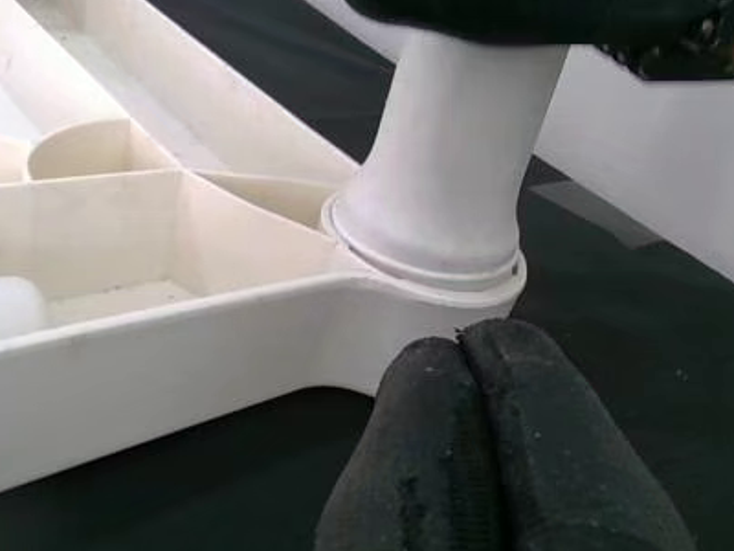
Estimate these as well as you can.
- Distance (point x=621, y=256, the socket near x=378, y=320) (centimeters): 21.2
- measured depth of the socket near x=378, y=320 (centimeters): 21.7
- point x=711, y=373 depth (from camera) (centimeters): 30.8
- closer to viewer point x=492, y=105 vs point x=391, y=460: point x=391, y=460
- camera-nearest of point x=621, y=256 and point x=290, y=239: point x=290, y=239
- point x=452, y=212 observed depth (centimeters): 20.8
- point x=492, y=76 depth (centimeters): 18.3
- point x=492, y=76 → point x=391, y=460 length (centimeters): 13.6
